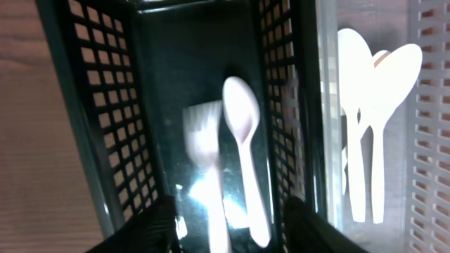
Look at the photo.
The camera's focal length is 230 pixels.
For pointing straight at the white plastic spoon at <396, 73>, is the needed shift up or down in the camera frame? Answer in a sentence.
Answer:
For the fingers to point right at the white plastic spoon at <396, 73>, the wrist-cam view says move up.
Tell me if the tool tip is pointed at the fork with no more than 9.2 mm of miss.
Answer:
nope
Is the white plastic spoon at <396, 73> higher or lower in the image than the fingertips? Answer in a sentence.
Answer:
In the image, the white plastic spoon at <396, 73> appears higher than the fingertips.
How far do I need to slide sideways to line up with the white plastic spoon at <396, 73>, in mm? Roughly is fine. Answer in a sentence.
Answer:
Measured sideways from the fingers, the position of the white plastic spoon at <396, 73> is 135 mm to the right.
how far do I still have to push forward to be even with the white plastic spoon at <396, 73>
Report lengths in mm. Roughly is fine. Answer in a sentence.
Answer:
The forward distance from the fingertips along the approach axis to the white plastic spoon at <396, 73> is 110 mm.
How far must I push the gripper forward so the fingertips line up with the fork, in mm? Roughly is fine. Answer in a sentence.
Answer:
The remaining forward travel before the fingers are even with the fork is 110 mm.
